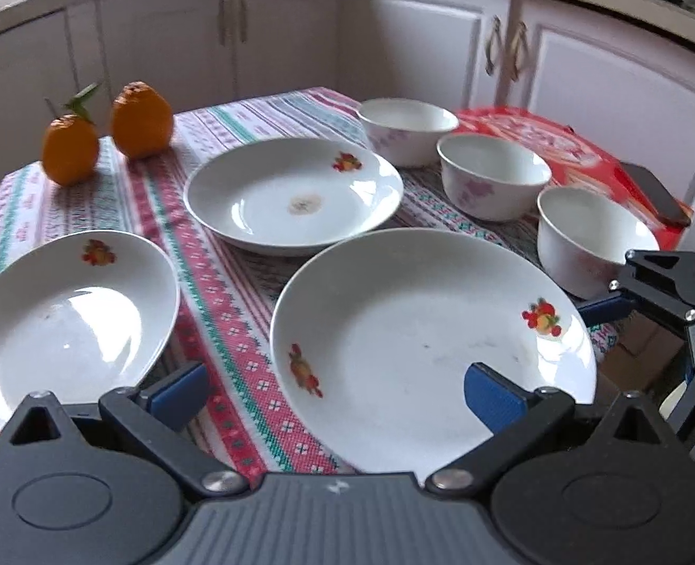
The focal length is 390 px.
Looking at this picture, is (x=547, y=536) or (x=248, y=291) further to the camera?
(x=248, y=291)

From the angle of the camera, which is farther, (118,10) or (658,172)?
(118,10)

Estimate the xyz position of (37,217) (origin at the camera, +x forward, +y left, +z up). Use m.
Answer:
(0.321, 0.333, 0.067)

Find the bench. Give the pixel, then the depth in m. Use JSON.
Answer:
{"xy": [216, 255], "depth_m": 0.287}

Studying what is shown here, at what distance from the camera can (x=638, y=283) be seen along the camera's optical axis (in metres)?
0.185

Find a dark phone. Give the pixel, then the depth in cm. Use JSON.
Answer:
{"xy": [655, 193], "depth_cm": 45.1}

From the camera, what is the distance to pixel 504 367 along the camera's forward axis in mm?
217

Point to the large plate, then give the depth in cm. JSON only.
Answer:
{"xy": [426, 340], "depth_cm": 23.1}

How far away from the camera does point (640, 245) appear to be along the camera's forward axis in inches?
10.05

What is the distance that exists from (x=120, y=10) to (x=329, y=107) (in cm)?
70.4

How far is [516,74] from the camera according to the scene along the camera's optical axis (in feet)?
2.429

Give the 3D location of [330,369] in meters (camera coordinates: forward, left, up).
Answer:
(0.212, 0.009, -0.047)

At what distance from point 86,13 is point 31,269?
872mm

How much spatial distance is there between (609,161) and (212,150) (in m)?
0.613

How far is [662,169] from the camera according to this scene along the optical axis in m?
0.558

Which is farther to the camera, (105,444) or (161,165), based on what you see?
(161,165)

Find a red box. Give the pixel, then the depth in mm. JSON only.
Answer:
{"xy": [542, 137], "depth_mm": 562}

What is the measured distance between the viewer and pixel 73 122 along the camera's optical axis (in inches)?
13.21

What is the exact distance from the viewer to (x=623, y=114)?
0.580 metres

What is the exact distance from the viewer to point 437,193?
375mm

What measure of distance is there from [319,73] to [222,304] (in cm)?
117.4
